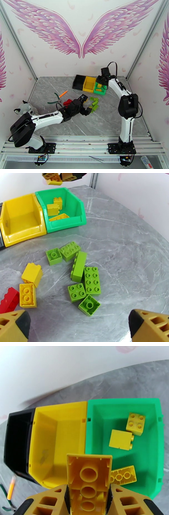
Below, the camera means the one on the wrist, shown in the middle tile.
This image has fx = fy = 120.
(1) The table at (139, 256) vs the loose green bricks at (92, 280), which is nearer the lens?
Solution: The loose green bricks
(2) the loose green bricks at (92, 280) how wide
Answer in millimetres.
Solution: 32mm
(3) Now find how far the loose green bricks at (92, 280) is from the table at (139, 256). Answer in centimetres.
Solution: 18.3cm
